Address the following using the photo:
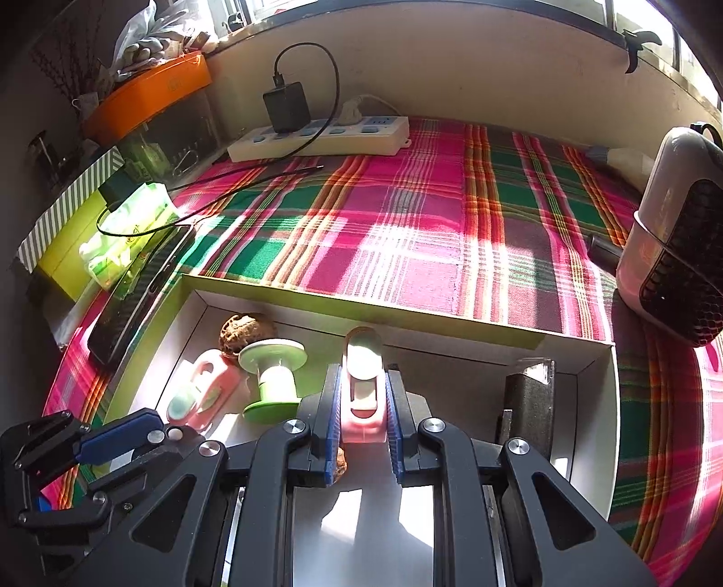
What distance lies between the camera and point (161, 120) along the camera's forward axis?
29.4 cm

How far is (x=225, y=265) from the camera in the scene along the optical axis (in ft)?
0.671

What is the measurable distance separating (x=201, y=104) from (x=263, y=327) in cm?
49.8

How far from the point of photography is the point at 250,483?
5.5 cm

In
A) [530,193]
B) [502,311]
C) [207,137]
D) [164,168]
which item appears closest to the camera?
[502,311]

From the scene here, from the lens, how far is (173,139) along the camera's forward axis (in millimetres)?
338

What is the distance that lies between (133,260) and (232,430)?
240 millimetres

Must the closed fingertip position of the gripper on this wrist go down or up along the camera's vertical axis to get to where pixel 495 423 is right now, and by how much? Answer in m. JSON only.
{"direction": "down", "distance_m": 0.019}

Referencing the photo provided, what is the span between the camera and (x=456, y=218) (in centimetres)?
19.6

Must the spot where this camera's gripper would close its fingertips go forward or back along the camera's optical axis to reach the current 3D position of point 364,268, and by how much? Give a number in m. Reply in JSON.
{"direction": "forward", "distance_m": 0.049}

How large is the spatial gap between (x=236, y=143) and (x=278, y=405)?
1.319ft

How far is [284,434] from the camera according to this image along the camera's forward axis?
0.075 meters

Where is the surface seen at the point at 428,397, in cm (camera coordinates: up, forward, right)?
(-4.5, 12.4, 3.2)

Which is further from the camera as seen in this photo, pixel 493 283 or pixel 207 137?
pixel 207 137

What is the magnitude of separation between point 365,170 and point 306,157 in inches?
3.69

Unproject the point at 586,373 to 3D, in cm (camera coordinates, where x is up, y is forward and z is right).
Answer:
(-3.5, 10.0, 11.2)

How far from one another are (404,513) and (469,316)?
10.8 centimetres

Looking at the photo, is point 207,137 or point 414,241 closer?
point 414,241

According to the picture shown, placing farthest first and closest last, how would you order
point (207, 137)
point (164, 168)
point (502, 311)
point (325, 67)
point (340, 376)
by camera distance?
point (207, 137) → point (164, 168) → point (325, 67) → point (502, 311) → point (340, 376)

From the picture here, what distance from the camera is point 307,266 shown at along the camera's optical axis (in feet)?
0.616

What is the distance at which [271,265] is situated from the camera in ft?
0.638

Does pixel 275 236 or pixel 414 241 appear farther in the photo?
pixel 275 236

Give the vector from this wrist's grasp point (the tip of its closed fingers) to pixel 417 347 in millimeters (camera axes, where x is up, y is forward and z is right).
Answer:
(15, 4, 27)

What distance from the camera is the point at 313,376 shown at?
13.9 centimetres

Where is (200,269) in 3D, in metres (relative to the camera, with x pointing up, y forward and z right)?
(0.029, 0.210, -0.137)

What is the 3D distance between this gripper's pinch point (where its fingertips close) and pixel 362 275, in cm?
7.1

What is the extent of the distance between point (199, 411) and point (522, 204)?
0.909 feet
